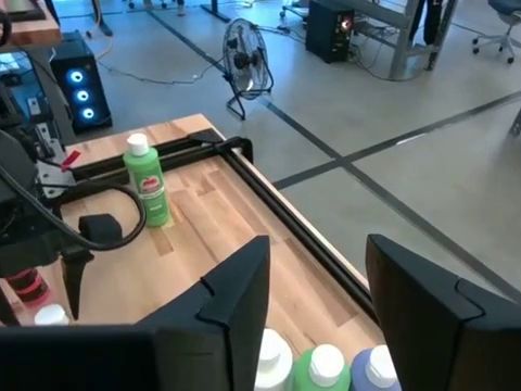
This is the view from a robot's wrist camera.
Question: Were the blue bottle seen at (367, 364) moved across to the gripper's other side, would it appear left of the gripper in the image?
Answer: yes

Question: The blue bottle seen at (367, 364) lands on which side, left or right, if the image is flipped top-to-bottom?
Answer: right

